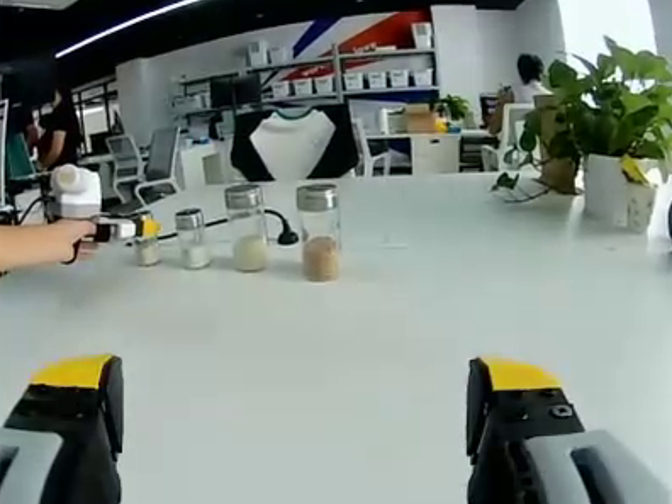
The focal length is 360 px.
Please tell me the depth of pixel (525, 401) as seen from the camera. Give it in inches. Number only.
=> 3.3
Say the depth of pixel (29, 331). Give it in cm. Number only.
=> 32.9
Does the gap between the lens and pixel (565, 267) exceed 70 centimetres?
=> No.
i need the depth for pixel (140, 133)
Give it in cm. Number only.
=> 473.6
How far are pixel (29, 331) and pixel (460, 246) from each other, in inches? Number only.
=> 24.9
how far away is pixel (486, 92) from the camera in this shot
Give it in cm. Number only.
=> 430.7
